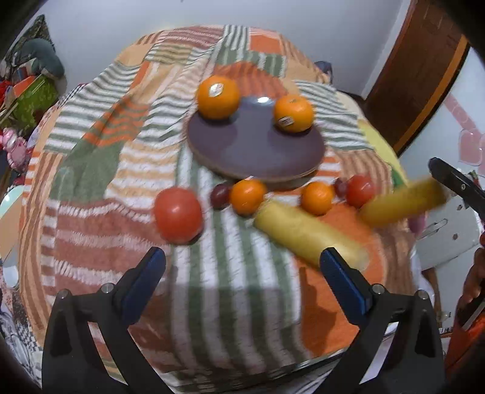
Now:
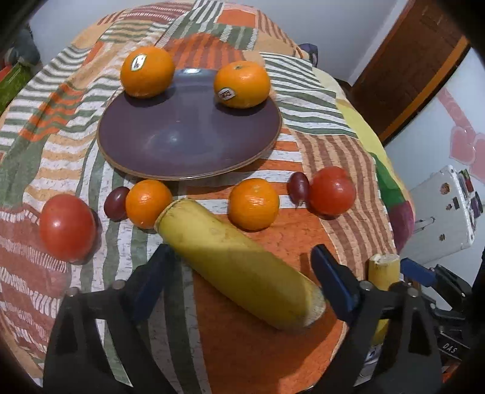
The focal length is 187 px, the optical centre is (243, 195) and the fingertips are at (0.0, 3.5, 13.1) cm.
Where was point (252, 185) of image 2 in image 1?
[318, 185]
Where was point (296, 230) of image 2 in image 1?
[344, 216]
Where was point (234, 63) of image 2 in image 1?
[287, 96]
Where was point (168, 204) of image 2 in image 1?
[267, 196]
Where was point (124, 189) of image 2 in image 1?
[225, 186]
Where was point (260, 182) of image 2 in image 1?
[322, 183]
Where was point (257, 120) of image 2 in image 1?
[309, 141]
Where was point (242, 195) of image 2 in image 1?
[312, 191]
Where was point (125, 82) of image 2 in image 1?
[202, 105]
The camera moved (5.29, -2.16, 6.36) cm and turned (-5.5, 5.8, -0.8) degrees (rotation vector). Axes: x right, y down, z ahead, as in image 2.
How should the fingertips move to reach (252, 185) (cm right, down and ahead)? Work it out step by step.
In image 1: (318, 185)
Lens distortion: too large to triangulate
Estimated depth ≈ 12.6 cm
Right of the camera = (x − centre x) × depth / focal length = (252 − 243) × 12.6 / 187 = 0.6 cm
Down from the camera = (y − centre y) × depth / focal length = (185 − 195) × 12.6 / 187 = -0.7 cm
Offset = (right, down, depth) − fingertips = (0.6, -0.7, 12.6) − (0.0, 3.5, 13.1) = (0.6, -4.2, -0.5) cm
Between the fingers? no
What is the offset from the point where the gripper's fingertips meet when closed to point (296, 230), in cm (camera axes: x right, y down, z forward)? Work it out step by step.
In image 1: (344, 216)
Lens distortion: significant, but it mostly cancels in the depth
With the camera's turn undone = (344, 216) rotated by (5.5, -5.8, 0.8) degrees = (320, 199)
Shift in y = 199 − 230 = -31 px
Pixels from centre = 199 − 195 = 4 px
Depth = (focal length × move down − pixels from centre × move ahead) / shift = (187 × (-2.16) − 4 × 6.36) / (-31) = (-403.92 − 25.44) / (-31) = -429.36 / (-31) = 13.9 cm
Right of the camera ≈ 4.1 cm
Down from the camera ≈ 2.7 cm
Offset = (right, down, depth) − fingertips = (4.1, 2.7, 13.9) − (0.0, 3.5, 13.1) = (4.1, -0.8, 0.8) cm
Between the fingers? maybe
